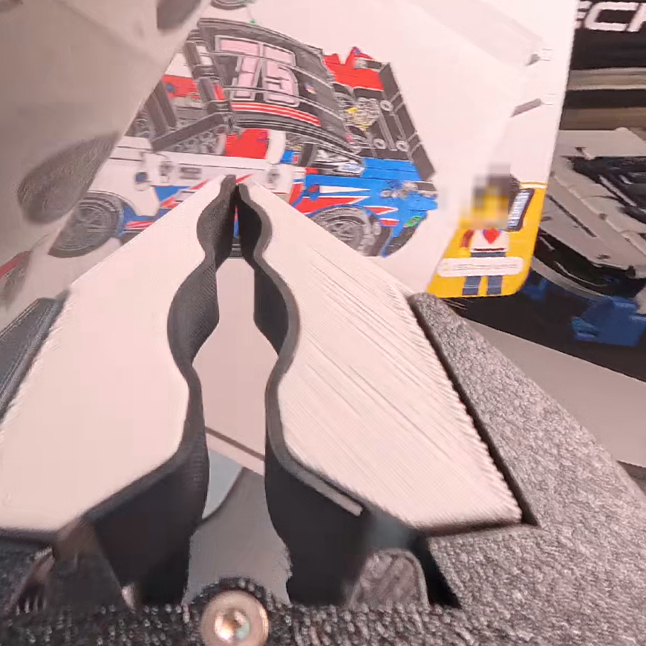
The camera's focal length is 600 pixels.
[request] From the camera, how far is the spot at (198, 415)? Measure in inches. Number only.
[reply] 3.0
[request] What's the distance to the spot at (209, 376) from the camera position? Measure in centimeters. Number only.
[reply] 23.7
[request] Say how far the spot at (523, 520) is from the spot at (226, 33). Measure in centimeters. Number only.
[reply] 20.3
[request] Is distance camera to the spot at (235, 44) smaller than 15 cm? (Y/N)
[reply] N
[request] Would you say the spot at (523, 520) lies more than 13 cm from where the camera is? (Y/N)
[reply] N
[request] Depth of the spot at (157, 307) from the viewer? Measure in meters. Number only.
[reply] 0.091
